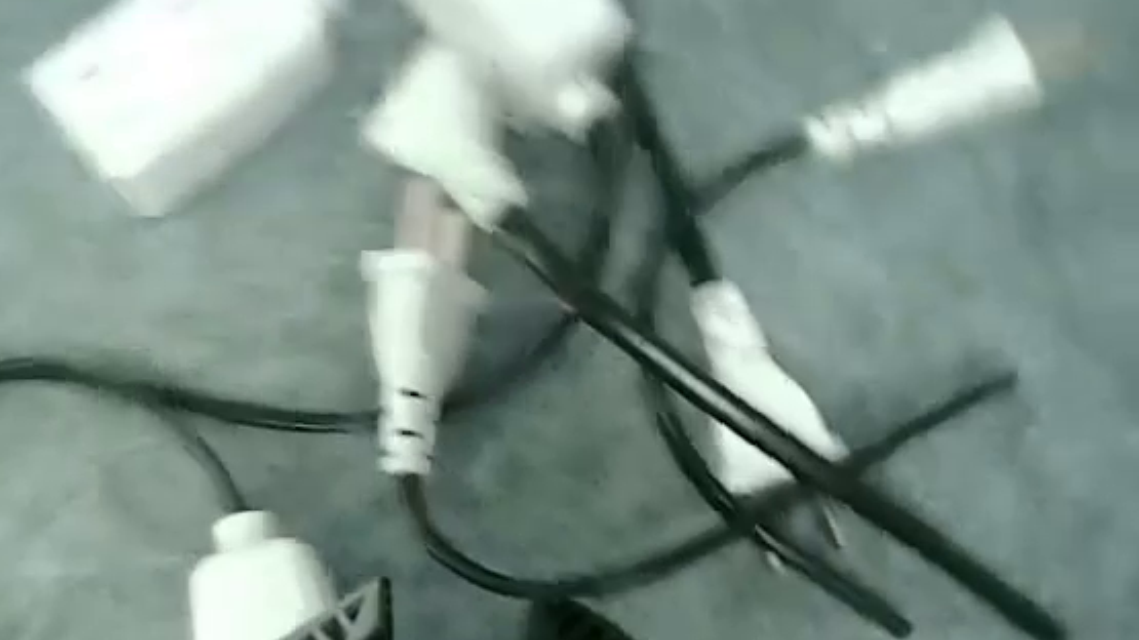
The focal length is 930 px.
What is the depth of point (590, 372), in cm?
17.3
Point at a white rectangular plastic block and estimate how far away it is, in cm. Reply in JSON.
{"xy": [185, 74], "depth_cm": 16.3}
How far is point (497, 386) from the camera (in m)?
0.172
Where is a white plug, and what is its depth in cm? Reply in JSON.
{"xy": [982, 81], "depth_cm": 18.2}
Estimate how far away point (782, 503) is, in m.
0.167
